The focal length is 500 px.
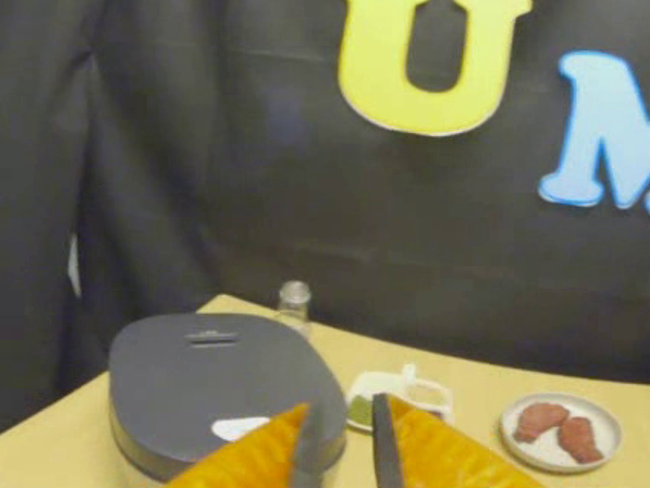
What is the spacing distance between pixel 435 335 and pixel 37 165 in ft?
3.000

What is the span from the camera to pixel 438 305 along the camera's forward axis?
3.156 feet

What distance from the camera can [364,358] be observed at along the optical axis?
898 mm

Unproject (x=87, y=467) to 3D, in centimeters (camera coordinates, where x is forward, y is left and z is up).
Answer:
(52.2, 30.5, -34.3)

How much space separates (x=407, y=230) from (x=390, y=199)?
0.245 feet

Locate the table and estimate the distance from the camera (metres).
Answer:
(52,462), 0.508 metres

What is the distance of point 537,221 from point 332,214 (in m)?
0.396

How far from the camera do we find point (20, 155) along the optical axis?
83.3cm

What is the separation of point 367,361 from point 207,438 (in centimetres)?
51.0

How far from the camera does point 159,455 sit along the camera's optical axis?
0.386m

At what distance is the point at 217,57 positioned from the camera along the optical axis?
915mm

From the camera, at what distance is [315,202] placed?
960 millimetres

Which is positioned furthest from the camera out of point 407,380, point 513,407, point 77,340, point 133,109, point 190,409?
point 77,340

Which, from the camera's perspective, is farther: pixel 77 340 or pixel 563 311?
pixel 77 340

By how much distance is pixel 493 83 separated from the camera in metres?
0.781

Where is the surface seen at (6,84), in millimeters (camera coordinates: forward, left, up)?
(753, 624, 318)

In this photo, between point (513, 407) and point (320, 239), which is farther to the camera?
point (320, 239)

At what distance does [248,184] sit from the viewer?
3.247 feet
